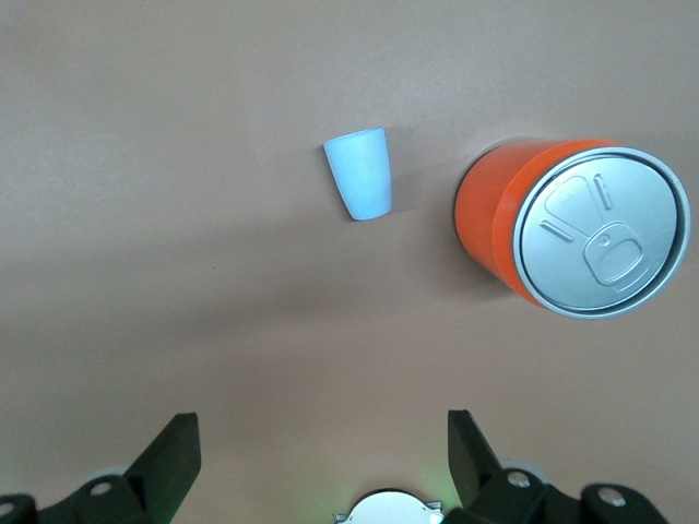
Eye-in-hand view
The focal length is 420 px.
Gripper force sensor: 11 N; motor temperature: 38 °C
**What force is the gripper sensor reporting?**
11 N

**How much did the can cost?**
The photo can't show its price.

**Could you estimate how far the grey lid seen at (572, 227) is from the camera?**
around 392 millimetres

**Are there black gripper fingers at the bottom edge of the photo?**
Yes, there are.

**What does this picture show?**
A small light blue cup and an orange can with a silver pull-tab top sit on a plain greyish-beige surface, with black gripper fingers and a rounded white part at the bottom edge.

